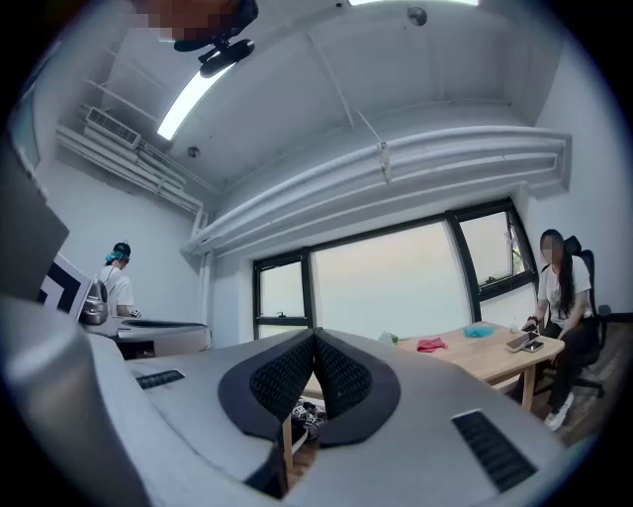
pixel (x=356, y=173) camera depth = 3.4 ft
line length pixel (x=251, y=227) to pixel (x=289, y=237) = 1.5 ft
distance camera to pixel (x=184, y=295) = 5.9 ft
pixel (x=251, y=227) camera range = 5.2 ft
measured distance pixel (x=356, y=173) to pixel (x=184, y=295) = 9.1 ft
